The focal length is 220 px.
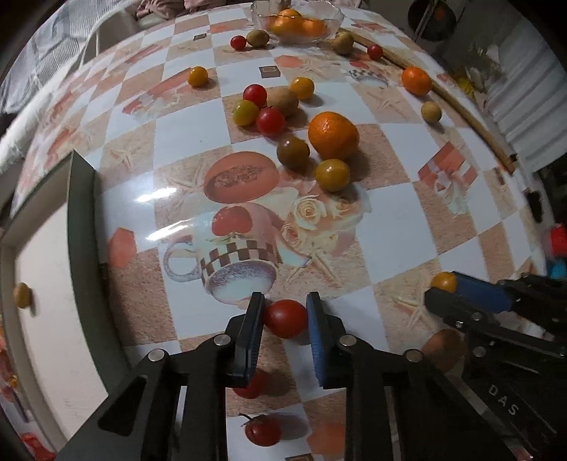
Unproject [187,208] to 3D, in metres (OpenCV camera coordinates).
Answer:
(-0.068, -0.023, 0.140)

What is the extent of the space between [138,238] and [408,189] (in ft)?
0.694

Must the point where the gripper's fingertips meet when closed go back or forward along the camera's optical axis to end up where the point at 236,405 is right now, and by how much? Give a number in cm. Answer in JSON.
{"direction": "back", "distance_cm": 1.9}

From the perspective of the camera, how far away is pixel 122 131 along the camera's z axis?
154 millimetres

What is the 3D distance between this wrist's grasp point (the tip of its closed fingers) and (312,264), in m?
0.028

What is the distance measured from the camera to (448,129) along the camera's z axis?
0.180 metres

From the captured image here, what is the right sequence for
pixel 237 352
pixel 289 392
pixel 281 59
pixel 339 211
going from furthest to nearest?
pixel 281 59, pixel 339 211, pixel 289 392, pixel 237 352

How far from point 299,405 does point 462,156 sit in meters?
0.285

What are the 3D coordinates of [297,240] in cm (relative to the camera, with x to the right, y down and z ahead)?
(0.8, -0.1, 13.9)

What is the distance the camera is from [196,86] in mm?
168

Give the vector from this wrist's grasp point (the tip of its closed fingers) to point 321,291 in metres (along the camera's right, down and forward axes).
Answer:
(0.023, -0.004, 0.002)

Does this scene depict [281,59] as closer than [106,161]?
No

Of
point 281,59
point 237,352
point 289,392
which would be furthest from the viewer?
point 281,59

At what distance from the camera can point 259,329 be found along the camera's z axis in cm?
9.7

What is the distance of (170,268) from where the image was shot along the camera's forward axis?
0.130 m

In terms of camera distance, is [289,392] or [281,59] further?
[281,59]

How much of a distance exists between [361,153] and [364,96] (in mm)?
83

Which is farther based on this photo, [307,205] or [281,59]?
[281,59]

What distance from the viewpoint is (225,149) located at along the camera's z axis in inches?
5.98

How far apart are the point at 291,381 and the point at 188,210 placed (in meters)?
0.133

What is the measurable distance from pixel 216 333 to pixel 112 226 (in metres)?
0.117

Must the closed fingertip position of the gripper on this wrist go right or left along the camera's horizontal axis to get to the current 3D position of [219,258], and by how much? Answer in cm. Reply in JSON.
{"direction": "left", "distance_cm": 4.1}

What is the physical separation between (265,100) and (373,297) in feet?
0.562

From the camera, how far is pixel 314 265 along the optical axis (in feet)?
0.446

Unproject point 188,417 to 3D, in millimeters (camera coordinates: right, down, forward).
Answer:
(-26, 48, 41)

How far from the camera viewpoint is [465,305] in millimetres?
91

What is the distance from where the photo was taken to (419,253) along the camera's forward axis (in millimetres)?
142
